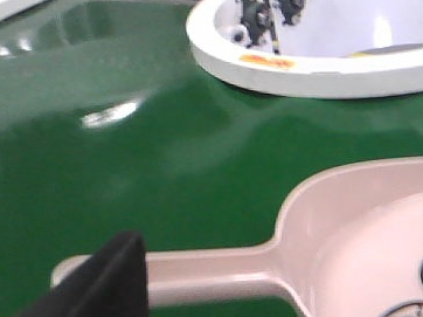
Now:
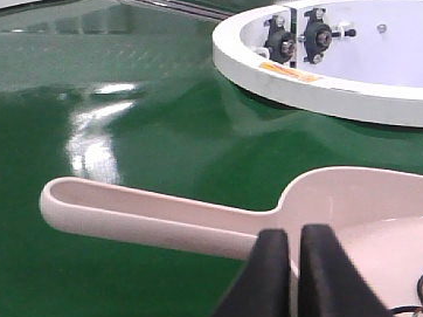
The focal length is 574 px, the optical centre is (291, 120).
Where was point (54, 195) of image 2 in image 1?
hidden
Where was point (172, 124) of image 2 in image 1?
[166, 137]
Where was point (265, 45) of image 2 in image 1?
[241, 21]
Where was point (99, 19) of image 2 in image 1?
[73, 24]
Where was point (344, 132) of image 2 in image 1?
[332, 112]
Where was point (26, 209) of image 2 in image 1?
[48, 262]
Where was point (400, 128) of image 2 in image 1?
[385, 96]
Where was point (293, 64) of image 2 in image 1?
[273, 32]
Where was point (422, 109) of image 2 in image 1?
[403, 75]
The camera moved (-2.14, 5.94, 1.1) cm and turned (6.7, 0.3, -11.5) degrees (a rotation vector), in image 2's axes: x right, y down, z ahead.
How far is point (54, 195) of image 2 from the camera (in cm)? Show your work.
Same point in image 1: hidden, so can't triangulate
Depth by eye ≈ 29.2 cm
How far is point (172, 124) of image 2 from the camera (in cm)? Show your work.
Same point in image 1: (166, 137)
Lens distortion: small
With the camera's turn undone = (166, 137) rotated by (-6.7, -0.3, 11.5) degrees = (154, 178)
Parallax in y = 178 - 124 = 54 px
Pixels from centre = 178 - 120 = 58 px
Depth = (focal length × move down - pixels from centre × move ahead) / parallax = (574 × 5.94 - 58 × 1.1) / 54 = (3409.56 - 63.8) / 54 = 3345.76 / 54 = 62.0 cm
